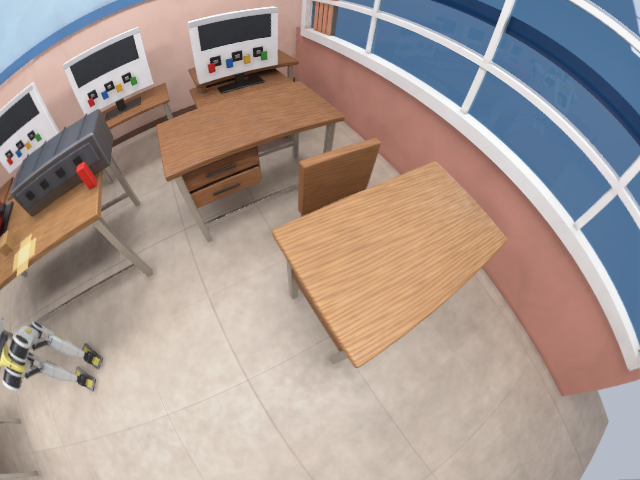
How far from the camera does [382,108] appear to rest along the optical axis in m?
2.053

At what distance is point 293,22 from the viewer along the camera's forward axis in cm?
234.1

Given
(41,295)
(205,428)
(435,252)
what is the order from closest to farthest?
(435,252)
(205,428)
(41,295)

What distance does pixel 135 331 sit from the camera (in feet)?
4.419

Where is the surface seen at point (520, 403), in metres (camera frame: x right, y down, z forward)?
(1.535, 1.252, 1.231)

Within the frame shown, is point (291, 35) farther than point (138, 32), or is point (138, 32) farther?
point (291, 35)

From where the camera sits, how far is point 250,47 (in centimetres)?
158.4

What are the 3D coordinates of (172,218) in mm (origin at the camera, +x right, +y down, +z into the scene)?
(-1198, -175, 1830)

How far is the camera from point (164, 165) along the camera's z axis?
3.707ft

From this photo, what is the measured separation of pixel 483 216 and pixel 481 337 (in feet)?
3.246

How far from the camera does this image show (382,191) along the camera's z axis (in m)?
1.130

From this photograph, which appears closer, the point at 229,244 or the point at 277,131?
the point at 277,131

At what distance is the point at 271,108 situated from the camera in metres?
1.435

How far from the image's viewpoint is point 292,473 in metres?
1.023

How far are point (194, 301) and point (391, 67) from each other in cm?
232.0

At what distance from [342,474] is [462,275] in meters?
1.305

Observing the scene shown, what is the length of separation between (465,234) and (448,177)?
1.208 ft

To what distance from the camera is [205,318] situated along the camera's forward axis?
4.819 feet

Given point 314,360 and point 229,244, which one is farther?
point 229,244

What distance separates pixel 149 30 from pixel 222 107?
5.550 ft

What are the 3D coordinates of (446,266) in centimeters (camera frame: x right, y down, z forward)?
(51.9, 10.9, 95.5)

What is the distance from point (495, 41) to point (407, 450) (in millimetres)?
2514

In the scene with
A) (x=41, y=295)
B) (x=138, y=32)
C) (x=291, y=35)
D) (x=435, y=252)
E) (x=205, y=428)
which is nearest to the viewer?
(x=435, y=252)
